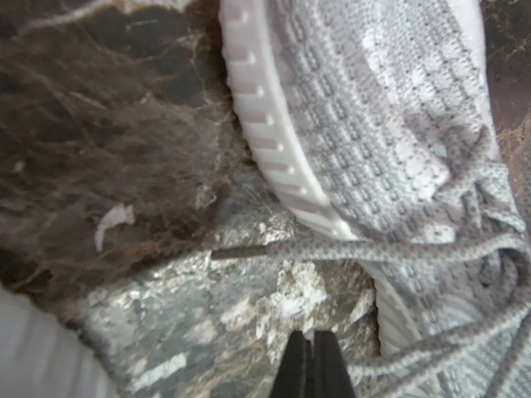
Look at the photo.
What forward distance along the gripper's axis separates the fingertips from the shoe at pixel (353, 49) in inches?
Answer: ~1.1 inches
How should I move, left or right, to get my gripper in line with the shoe at pixel (353, 49)?
Answer: right
Give the up/down error between the gripper's forward axis and the shoe at pixel (353, 49), measured in the wrist camera view. Give it in inches.
Answer: up 2.7 inches
